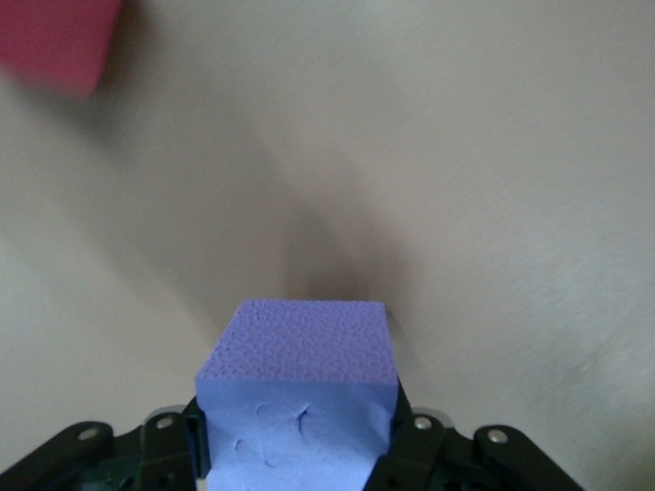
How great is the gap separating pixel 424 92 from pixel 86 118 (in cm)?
15.6

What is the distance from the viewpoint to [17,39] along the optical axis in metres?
0.14

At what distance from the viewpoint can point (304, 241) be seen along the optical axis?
18.1 cm

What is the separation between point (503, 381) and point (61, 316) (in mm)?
230

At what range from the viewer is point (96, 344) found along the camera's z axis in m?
0.22

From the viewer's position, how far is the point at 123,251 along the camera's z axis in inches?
7.86

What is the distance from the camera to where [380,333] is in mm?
138

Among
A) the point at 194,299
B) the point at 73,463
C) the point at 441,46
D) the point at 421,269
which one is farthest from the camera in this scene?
the point at 194,299

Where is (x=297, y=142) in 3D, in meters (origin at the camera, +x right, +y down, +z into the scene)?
(-0.014, -0.046, 0.171)

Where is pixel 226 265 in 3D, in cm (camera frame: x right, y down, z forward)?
(-5.0, 0.7, 19.1)

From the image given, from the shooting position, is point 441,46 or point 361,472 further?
point 441,46

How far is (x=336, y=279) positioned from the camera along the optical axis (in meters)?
0.18

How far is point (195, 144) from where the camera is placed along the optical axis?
0.589ft

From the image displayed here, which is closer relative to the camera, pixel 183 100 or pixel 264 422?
pixel 264 422

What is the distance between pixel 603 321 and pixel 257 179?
160 mm

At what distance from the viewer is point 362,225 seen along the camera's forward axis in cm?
17.4

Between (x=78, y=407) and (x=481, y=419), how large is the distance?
22.3 centimetres
